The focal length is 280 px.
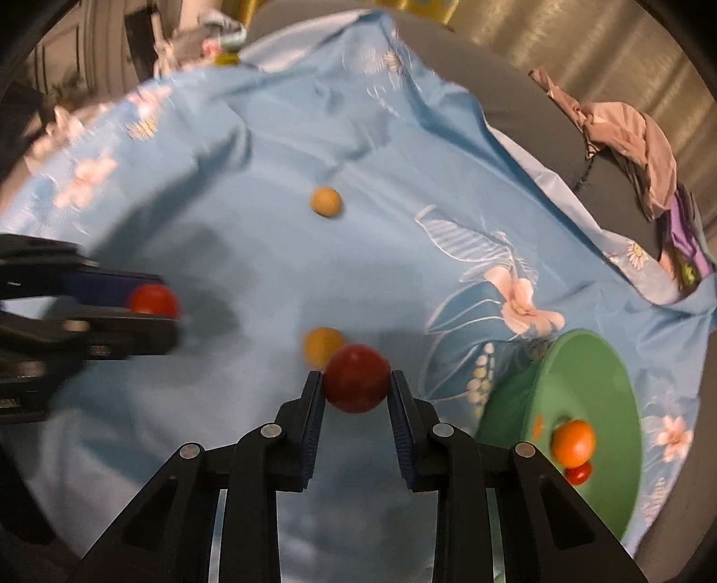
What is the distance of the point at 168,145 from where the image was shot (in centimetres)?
19.2

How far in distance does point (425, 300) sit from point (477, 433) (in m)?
0.109

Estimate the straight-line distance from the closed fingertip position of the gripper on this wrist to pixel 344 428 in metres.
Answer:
0.044

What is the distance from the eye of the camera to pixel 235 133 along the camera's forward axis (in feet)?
0.665

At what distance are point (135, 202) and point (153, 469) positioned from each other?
18.4cm

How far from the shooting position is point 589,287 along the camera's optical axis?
27.4 centimetres

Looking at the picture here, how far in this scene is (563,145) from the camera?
32.6 cm

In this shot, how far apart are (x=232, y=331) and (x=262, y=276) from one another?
0.045m

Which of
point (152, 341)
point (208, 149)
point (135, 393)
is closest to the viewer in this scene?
point (152, 341)

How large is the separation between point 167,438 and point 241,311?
96 millimetres

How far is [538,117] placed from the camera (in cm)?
31.8

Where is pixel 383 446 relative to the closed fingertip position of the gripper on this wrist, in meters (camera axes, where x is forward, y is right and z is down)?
(0.023, 0.015, 0.048)

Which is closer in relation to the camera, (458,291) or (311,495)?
(311,495)

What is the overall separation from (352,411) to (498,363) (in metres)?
0.117

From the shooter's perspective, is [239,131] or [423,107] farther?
[423,107]

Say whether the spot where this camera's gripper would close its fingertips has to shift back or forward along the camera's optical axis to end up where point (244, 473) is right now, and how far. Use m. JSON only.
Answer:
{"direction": "back", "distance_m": 0.071}

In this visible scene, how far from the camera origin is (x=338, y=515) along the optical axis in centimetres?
12.3

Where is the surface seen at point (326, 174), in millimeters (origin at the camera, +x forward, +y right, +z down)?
(223, -27, -117)

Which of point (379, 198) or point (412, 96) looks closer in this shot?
point (379, 198)

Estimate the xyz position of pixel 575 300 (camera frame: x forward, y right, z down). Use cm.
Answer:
(26.0, 26.6, -0.8)

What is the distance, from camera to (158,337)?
0.292 feet

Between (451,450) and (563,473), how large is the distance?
0.226 meters

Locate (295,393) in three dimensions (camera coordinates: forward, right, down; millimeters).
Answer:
(156, -36, 52)

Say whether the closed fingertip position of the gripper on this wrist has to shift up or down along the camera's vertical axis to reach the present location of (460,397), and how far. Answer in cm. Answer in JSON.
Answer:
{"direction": "down", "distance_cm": 1.9}

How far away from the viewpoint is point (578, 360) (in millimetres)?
170

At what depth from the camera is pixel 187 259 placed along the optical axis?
0.173m

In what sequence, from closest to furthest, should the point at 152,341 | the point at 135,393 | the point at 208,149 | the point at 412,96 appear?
the point at 152,341 → the point at 135,393 → the point at 208,149 → the point at 412,96
